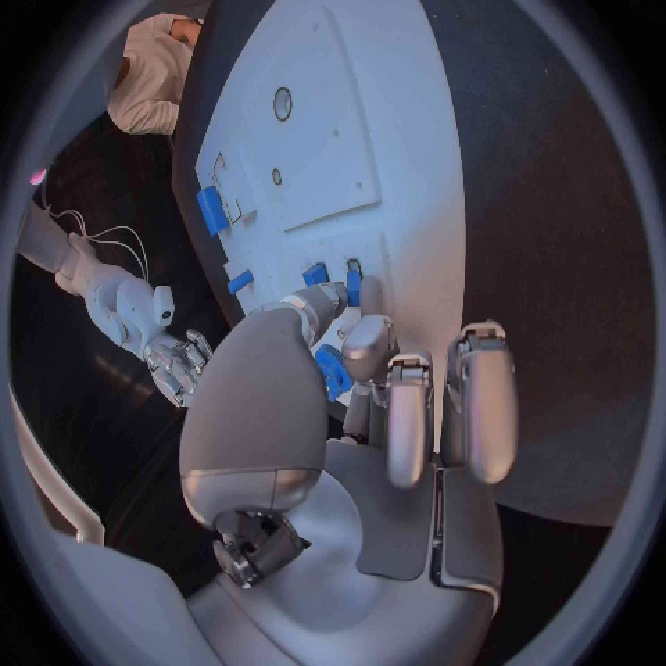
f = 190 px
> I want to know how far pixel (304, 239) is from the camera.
16.7 cm
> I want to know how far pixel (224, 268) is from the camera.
36.8 cm
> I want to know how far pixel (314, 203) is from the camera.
13.1 cm
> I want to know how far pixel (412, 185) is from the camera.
9.0 cm
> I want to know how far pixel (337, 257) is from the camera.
14.5 cm
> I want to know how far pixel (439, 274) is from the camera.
10.8 cm
